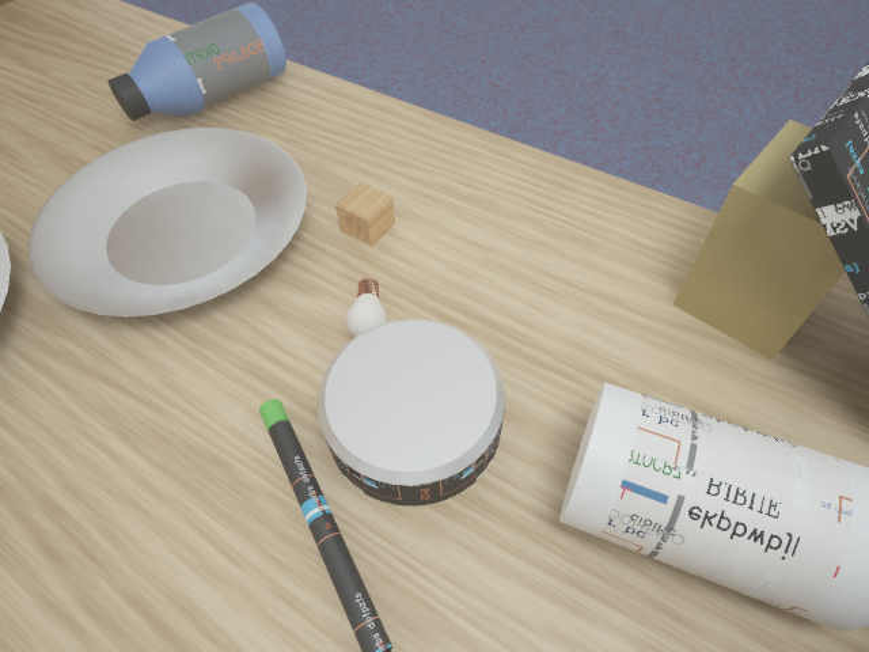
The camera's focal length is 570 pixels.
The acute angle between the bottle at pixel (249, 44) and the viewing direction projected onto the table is 50°.
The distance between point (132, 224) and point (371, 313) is 18.5 centimetres.
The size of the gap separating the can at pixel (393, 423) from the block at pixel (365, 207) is 8.2 centimetres.
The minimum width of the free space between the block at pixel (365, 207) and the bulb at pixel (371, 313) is 3.9 centimetres.
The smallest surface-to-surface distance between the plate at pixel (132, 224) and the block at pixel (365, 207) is 1.9 centimetres.
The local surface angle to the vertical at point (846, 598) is 30°.
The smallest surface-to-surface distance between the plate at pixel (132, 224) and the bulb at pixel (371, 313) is 4.9 centimetres.
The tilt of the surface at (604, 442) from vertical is 74°.
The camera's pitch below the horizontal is 54°.
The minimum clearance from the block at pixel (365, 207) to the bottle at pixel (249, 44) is 15.9 centimetres.
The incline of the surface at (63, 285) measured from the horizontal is 28°.
